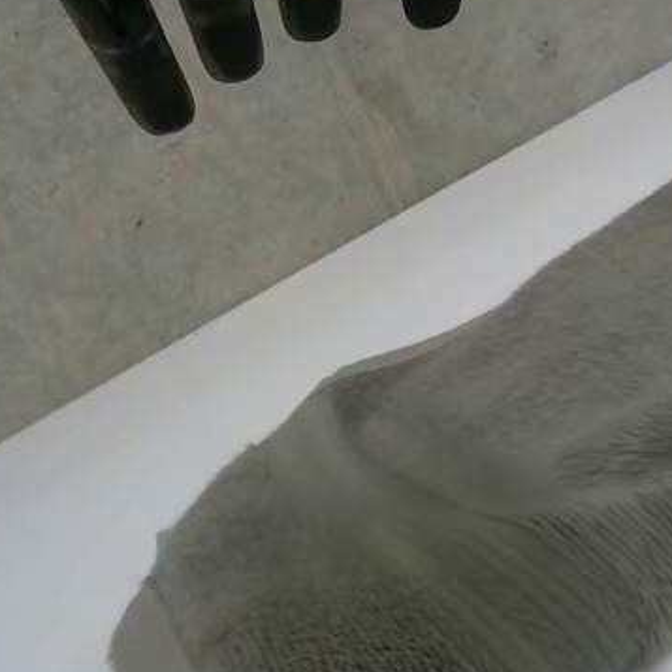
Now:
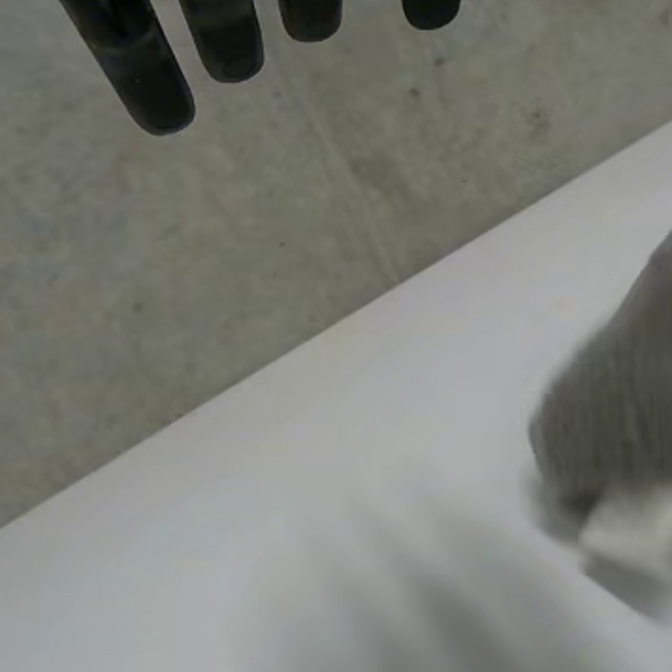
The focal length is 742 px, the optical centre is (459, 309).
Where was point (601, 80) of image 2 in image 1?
[612, 9]
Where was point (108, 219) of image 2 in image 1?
[108, 131]
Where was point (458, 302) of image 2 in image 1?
[465, 224]
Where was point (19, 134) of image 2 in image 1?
[17, 38]
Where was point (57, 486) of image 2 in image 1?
[57, 402]
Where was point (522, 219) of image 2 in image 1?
[528, 148]
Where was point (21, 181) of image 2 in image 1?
[19, 88]
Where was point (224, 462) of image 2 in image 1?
[229, 374]
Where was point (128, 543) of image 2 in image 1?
[134, 449]
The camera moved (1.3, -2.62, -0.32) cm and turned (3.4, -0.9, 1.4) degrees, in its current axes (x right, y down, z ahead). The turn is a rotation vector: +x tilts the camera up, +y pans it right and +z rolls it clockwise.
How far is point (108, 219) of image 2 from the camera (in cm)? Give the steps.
Match in image 1: (108, 131)
Lens distortion: small
Corrected for the turn = (108, 131) rotated by (-3.4, 0.9, -1.4) degrees = (123, 186)
Disparity in y = 186 - 219 = -33 px
Pixels from centre = 186 - 309 = -123 px
Depth = (focal length · move down - pixels from centre · move ahead) / disparity = (742 · (-2.62) - (-123) · (-0.32)) / (-33) = (-1944.04 - 39.36) / (-33) = -1983.4 / (-33) = 60.1 cm
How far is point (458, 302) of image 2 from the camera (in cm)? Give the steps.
Match in image 1: (465, 224)
Lens distortion: small
Corrected for the turn = (465, 224) rotated by (-3.4, 0.9, -1.4) degrees = (475, 268)
Disparity in y = 268 - 302 = -34 px
Pixels from centre = 268 - 309 = -41 px
Depth = (focal length · move down - pixels from centre · move ahead) / disparity = (742 · (-2.62) - (-41) · (-0.32)) / (-34) = (-1944.04 - 13.12) / (-34) = -1957.16 / (-34) = 57.6 cm
